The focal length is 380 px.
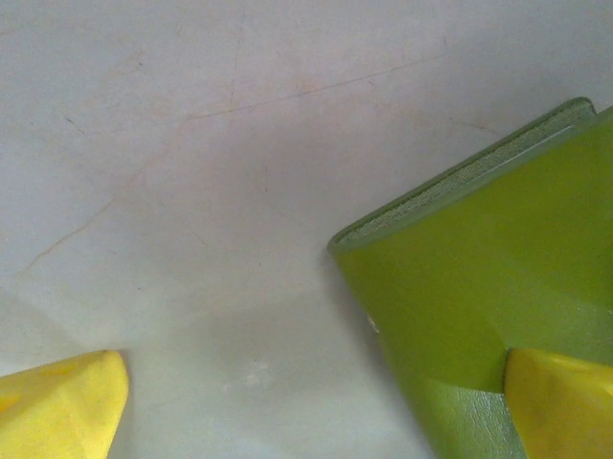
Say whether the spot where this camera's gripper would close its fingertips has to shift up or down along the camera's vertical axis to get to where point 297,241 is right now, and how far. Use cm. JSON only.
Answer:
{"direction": "up", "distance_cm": 3.2}

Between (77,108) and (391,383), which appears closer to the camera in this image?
(77,108)

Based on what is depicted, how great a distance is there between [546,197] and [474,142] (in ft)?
0.071

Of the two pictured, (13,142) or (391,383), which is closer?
(13,142)

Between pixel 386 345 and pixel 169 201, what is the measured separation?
6.2 centimetres

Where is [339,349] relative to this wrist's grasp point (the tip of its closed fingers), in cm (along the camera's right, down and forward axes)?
(0.7, -0.2, 0.8)

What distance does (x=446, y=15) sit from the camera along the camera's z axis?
89 millimetres

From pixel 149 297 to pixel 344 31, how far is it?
0.080 meters

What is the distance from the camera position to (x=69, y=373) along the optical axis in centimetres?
7.8

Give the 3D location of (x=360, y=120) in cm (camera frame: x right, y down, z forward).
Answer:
(1.3, -2.6, 9.1)

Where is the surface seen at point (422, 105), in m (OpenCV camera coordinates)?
(0.028, -0.030, 0.092)

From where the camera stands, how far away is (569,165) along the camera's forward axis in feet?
0.272

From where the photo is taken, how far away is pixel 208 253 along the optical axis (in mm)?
93

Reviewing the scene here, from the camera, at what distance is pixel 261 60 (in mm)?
86

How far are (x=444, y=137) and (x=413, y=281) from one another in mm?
38

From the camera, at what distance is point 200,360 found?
98 mm

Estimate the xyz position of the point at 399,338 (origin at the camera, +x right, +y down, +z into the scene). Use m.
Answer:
(0.021, 0.025, 0.086)

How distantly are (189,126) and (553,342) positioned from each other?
0.336ft

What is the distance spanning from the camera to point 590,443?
0.066 meters

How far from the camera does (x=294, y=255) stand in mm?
95

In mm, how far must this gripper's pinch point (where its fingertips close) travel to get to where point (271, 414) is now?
22

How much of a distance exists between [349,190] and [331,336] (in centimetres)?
3.9

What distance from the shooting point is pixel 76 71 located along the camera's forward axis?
0.272 ft

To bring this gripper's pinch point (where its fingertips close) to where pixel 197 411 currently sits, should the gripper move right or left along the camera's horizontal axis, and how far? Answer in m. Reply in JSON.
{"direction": "left", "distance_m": 0.031}
